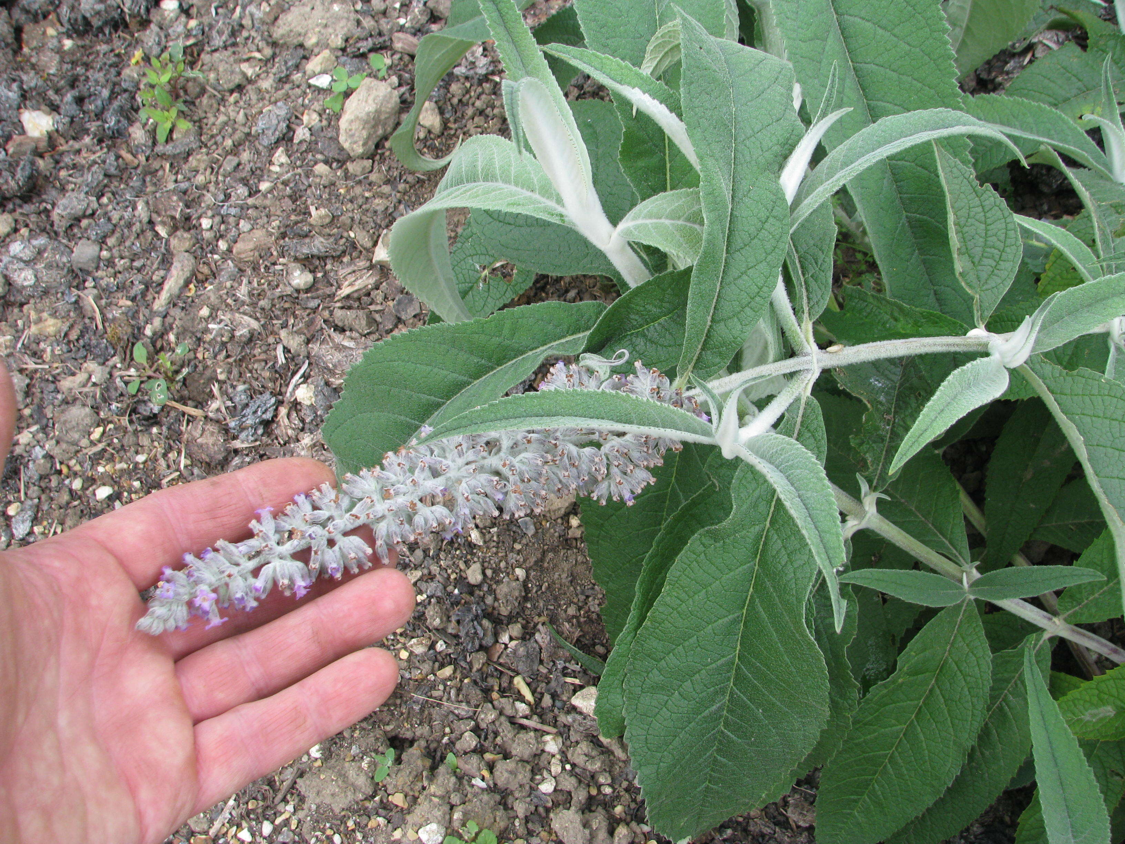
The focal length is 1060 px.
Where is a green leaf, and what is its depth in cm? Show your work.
Pixel: (736, 189)
Endpoints: (726, 365), (739, 47)
Size in pixels = sqrt((739 - 726)**2 + (365 - 47)**2) = 318 px
Real size ~ 9.0 cm
Depth = focal length * real size / size in pixels = 1060 * 9.0 / 318 = 30.0 cm
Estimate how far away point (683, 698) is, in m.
0.320
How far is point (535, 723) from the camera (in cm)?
45.0
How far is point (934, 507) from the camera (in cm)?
38.7
